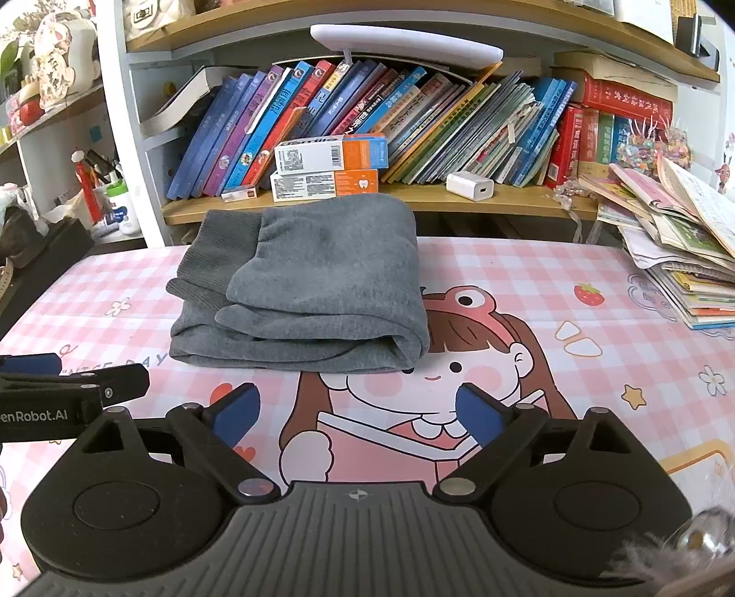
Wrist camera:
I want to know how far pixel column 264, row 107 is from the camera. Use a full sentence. Relative to the camera, pixel column 264, row 107 sits at a depth of 42.2cm.
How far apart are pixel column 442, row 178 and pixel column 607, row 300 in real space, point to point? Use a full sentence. The straight-line distance between pixel column 442, row 178 and pixel column 607, row 300 is 28.2cm.
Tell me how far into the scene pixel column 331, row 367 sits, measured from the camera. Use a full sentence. Pixel column 331, row 367 lies at roughly 25.1cm from the camera.
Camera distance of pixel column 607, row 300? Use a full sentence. Pixel column 607, row 300 sits 29.9cm from the camera.
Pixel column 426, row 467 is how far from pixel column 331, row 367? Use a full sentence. The direct distance between pixel column 331, row 367 and pixel column 426, row 467 works out to 10.2cm.
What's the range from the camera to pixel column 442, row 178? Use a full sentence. Pixel column 442, row 178 lies at roughly 46.1cm from the camera.
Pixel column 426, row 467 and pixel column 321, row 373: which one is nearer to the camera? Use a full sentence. Between pixel column 426, row 467 and pixel column 321, row 373, the one that comes first in depth is pixel column 426, row 467.
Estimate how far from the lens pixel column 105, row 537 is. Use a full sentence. Pixel column 105, row 537 lies at roughly 3.4cm from the camera.
